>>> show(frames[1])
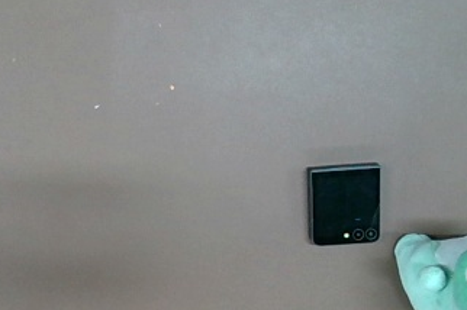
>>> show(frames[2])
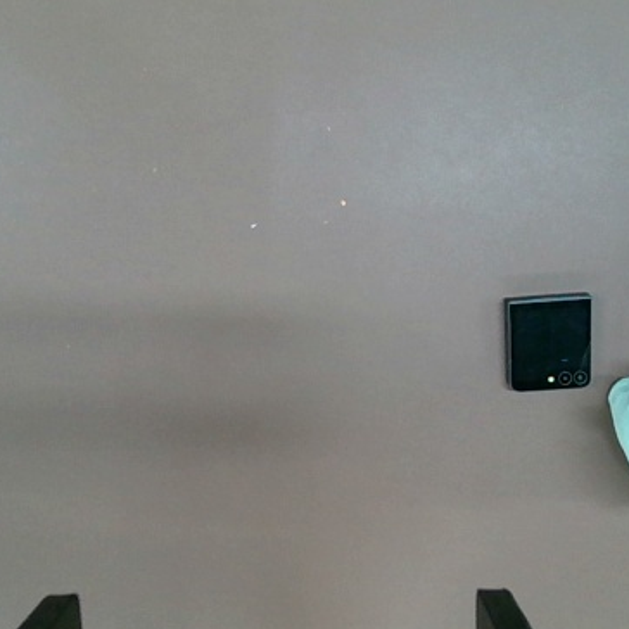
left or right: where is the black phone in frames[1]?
Right
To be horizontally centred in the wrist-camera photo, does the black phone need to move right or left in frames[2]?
Left
